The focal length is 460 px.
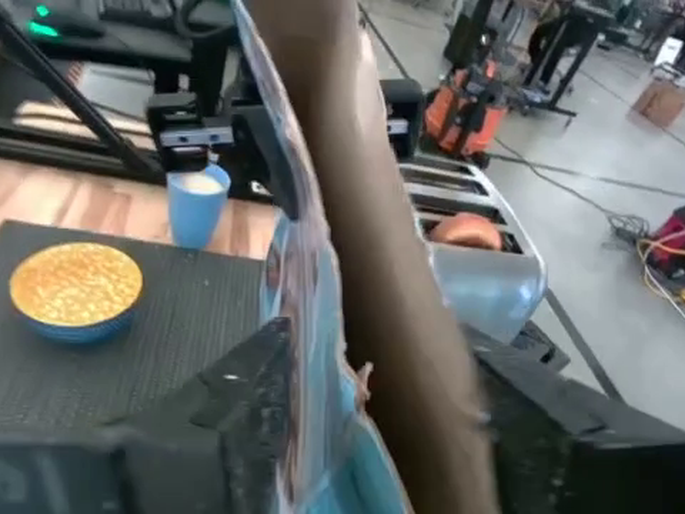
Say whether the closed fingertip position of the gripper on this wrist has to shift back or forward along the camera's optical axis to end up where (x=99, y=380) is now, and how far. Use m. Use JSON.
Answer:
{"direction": "forward", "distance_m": 0.344}

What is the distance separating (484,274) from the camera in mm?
499

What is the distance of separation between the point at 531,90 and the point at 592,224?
5.156 feet

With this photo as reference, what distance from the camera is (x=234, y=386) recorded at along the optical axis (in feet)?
0.232

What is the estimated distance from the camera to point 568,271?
2.763 meters

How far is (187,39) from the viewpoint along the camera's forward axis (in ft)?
3.498

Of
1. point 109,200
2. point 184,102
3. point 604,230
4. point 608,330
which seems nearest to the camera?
point 184,102

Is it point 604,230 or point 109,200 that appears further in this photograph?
point 604,230

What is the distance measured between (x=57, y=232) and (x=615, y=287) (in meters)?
2.983

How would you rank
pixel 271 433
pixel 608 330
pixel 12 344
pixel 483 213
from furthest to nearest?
pixel 608 330
pixel 483 213
pixel 12 344
pixel 271 433

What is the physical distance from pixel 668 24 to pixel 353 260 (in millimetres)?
5898

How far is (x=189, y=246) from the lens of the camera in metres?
0.638

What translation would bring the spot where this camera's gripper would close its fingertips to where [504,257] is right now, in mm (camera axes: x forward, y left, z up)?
(400, -170, 18)

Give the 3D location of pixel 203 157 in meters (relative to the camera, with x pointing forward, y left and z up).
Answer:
(0.324, 0.099, 0.070)

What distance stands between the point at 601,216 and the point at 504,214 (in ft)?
11.093

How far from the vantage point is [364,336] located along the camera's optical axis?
9.0cm

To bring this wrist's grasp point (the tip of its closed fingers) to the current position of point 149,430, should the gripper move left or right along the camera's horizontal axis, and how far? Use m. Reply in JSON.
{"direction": "left", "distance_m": 0.031}

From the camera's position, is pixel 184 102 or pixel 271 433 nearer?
pixel 271 433

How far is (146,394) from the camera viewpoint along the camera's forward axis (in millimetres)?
458

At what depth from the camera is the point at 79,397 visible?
433 millimetres

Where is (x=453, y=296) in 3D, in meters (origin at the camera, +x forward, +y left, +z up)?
(0.496, -0.117, -0.042)

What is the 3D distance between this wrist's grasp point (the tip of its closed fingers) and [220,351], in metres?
0.450

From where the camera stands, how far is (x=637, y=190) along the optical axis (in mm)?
3878

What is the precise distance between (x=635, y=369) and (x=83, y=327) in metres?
2.501

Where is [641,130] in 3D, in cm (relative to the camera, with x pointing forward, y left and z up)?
(516.5, -329.2, 139.3)

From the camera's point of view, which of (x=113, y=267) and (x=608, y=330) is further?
(x=608, y=330)

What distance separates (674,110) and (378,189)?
234.65 inches
